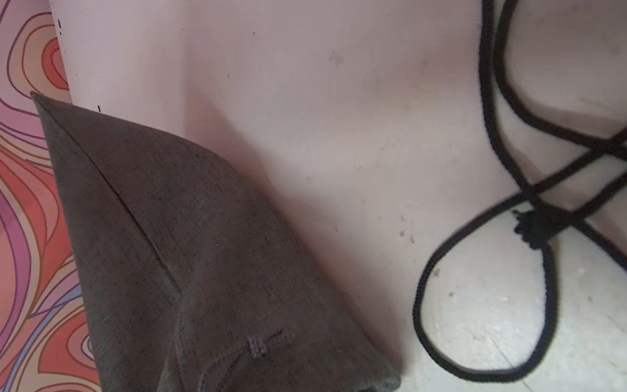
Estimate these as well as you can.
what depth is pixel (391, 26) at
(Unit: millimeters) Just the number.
159

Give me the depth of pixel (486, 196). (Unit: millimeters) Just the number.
146

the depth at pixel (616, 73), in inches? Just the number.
4.6

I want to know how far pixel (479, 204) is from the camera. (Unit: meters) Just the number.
0.148

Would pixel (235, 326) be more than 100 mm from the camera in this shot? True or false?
true

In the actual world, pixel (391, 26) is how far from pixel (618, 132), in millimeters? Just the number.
82

